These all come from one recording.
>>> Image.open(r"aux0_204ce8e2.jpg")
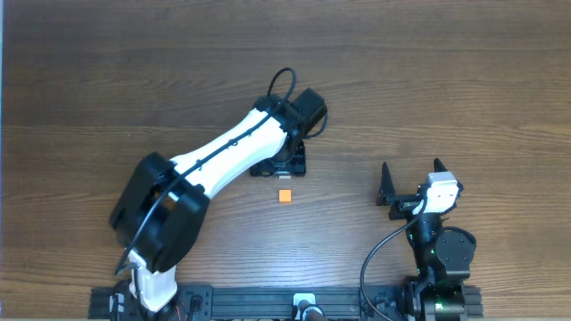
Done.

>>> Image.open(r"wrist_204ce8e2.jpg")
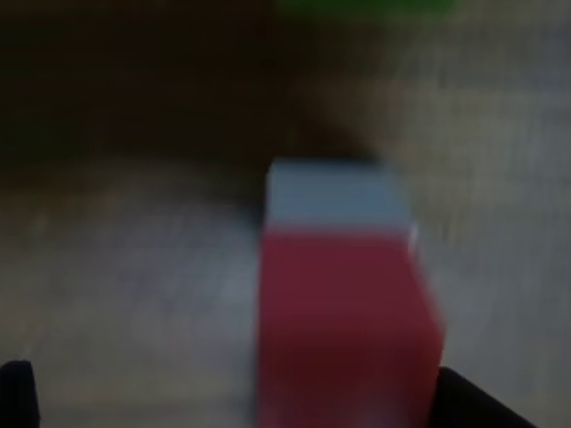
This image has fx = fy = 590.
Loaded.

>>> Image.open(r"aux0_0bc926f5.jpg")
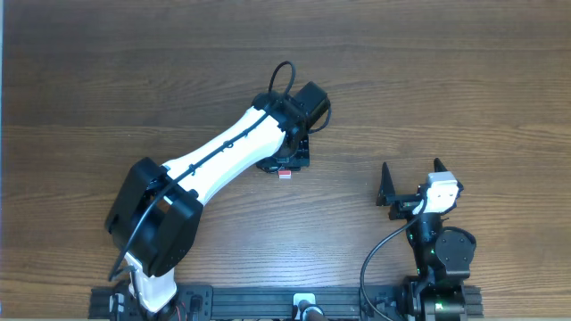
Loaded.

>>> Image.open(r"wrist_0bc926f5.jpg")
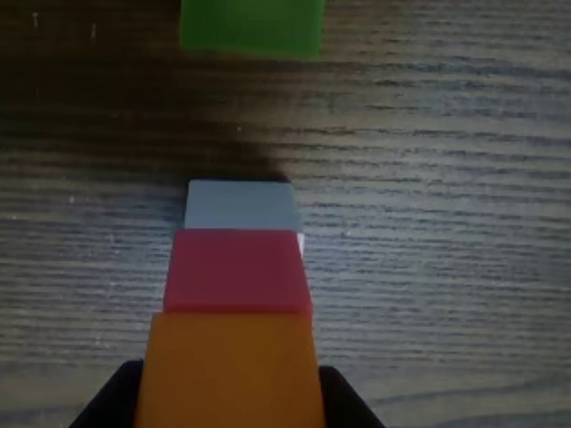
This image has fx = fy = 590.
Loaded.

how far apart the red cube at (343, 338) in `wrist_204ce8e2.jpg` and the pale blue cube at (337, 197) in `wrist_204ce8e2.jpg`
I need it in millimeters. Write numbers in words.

thirty-nine millimetres

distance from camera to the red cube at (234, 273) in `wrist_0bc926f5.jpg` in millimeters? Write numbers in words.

one hundred eight millimetres

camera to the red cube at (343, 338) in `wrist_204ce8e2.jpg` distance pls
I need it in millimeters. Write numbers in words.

eighty-one millimetres

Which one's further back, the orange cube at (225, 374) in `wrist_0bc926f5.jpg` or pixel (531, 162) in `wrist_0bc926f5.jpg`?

pixel (531, 162) in `wrist_0bc926f5.jpg`

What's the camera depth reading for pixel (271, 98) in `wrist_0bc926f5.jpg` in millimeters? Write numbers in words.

one hundred thirty-seven millimetres

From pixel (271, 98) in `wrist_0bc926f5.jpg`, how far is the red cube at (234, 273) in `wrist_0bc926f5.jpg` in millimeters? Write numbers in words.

forty-eight millimetres

